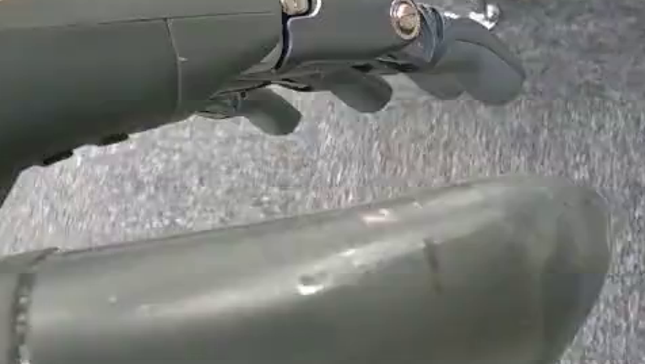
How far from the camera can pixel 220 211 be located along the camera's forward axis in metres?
1.013

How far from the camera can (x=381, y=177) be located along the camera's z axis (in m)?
0.869

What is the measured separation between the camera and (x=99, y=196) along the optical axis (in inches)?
47.42

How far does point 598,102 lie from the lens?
75.0cm

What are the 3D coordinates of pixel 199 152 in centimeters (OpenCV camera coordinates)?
(-22.6, -5.3, 110.8)

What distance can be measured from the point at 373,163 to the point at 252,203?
225 mm

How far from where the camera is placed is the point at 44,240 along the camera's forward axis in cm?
123.4

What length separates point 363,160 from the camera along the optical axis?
0.899 meters

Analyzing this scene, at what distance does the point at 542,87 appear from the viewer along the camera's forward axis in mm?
799

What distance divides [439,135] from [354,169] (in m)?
0.141

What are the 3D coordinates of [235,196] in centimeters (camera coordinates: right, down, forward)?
(-14.8, 2.7, 101.0)

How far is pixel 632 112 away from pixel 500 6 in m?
0.276

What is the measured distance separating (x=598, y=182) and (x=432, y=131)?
0.248 m

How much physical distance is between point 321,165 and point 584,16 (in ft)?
1.447

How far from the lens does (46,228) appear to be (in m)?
1.246

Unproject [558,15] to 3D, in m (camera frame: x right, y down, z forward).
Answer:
(0.341, -0.239, 0.837)

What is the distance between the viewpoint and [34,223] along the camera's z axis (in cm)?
127.4
